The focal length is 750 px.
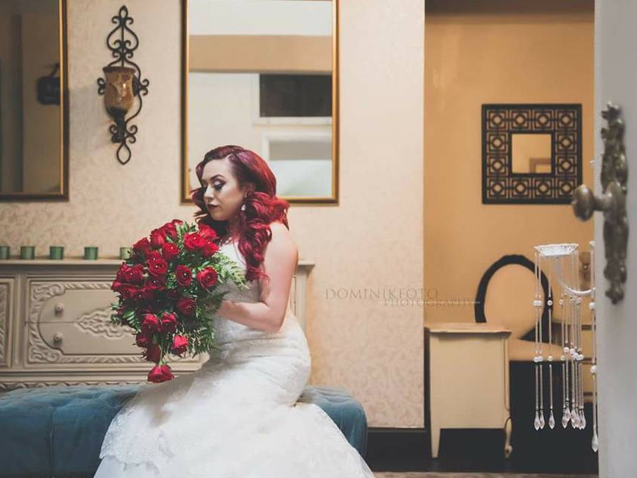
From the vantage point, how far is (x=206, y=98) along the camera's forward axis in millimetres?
4261

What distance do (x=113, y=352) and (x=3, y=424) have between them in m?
1.40

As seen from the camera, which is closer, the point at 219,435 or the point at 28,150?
the point at 219,435

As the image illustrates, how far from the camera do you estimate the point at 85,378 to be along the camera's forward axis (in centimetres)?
390

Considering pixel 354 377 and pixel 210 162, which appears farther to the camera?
pixel 354 377

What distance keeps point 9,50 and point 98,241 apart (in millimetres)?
1168

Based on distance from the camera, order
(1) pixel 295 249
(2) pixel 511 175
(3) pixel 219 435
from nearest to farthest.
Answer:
(3) pixel 219 435, (1) pixel 295 249, (2) pixel 511 175

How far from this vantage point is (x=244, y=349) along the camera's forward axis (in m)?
2.53

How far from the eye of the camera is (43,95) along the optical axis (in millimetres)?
4227

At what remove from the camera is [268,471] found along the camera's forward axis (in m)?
2.05

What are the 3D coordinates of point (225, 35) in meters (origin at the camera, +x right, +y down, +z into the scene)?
(-0.53, -1.15, 4.27)

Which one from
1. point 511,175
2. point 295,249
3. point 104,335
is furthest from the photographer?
point 511,175

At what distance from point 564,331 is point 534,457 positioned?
1.16 metres

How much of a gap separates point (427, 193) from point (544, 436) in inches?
72.7

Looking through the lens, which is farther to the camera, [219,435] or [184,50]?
[184,50]

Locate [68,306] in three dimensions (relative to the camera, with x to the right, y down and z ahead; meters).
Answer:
(-1.29, 0.35, 3.88)

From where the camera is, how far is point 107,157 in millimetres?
4243

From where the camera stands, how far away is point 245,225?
268 cm

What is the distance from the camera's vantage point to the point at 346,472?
7.14 feet

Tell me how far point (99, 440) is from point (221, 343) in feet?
1.71

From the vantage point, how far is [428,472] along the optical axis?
3.95 metres

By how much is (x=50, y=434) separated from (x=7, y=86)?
2.42m

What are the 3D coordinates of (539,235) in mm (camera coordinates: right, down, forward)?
(1604, -24, 5448)
